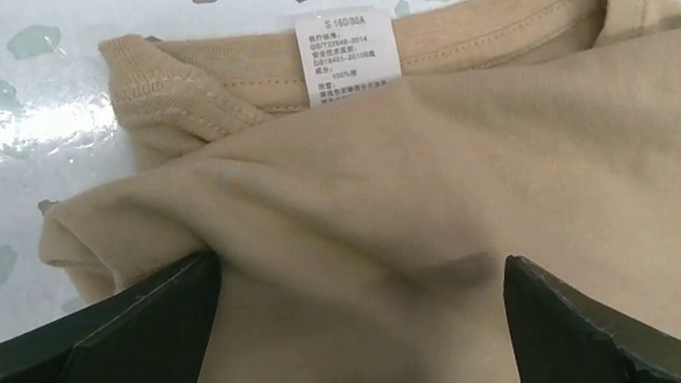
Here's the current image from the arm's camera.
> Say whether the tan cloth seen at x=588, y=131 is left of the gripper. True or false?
False.
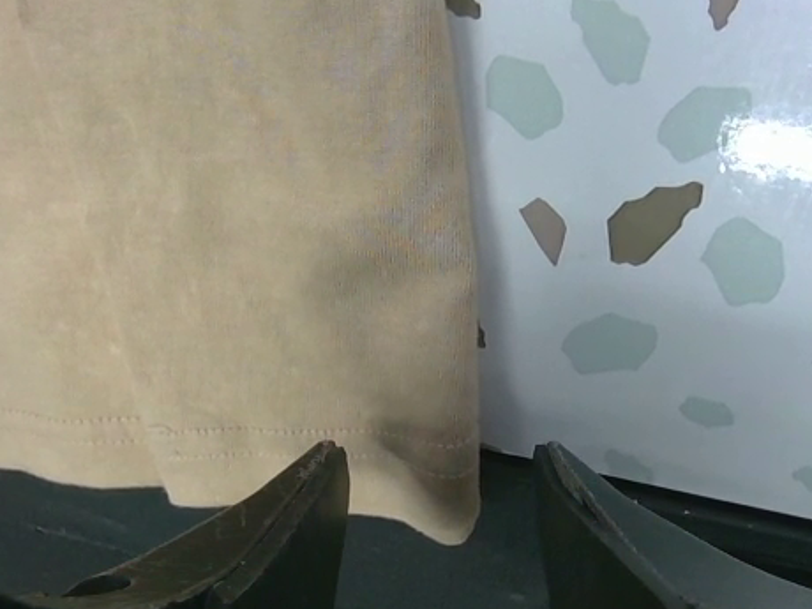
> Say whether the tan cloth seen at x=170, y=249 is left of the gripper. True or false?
True.
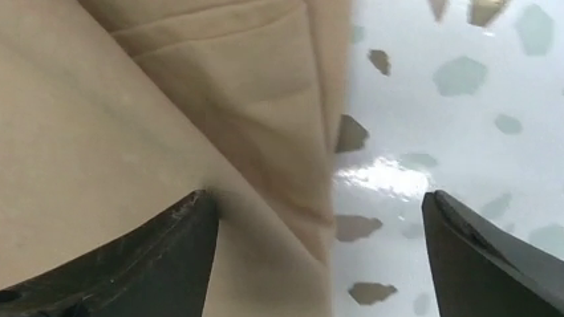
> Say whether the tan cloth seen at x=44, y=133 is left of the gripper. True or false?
True.
